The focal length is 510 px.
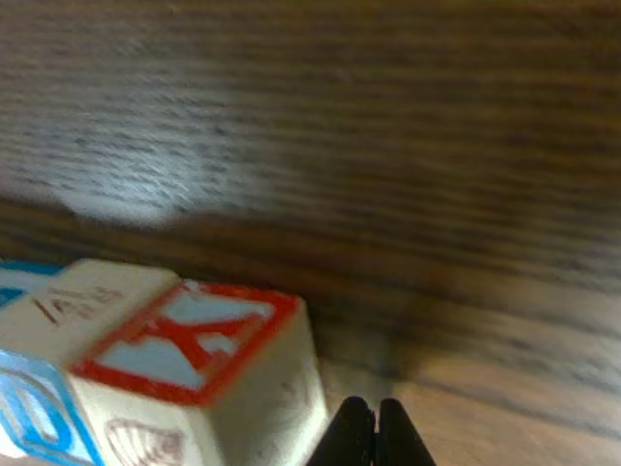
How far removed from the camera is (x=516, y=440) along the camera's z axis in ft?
0.292

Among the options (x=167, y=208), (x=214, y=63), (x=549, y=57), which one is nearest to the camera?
(x=549, y=57)

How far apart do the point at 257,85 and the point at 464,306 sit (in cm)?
4.9

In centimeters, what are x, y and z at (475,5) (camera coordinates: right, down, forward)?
(2.1, -2.8, 6.2)

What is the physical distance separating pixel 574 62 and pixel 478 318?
0.138ft

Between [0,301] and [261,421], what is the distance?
2.60 inches

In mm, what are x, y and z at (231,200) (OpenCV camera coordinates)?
(-14, -6, 95)

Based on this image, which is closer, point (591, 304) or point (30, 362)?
point (591, 304)

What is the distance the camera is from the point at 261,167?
89 mm

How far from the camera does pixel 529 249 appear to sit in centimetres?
7.2

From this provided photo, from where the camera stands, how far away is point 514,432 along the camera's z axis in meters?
0.089

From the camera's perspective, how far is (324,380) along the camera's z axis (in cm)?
10.6

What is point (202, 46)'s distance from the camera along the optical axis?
84 millimetres

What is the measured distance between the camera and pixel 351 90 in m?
0.075

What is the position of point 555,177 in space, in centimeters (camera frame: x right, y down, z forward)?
(3.3, -0.8, 6.6)

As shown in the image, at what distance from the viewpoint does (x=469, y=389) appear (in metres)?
0.089

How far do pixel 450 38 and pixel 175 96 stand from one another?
49mm

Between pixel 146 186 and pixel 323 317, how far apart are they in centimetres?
4.3

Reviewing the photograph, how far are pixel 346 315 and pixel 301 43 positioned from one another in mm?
48

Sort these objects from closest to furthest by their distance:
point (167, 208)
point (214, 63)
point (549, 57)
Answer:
point (549, 57) < point (214, 63) < point (167, 208)

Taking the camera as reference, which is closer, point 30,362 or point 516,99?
point 516,99

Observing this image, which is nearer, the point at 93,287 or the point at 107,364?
the point at 107,364

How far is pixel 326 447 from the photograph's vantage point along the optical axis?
0.072 meters
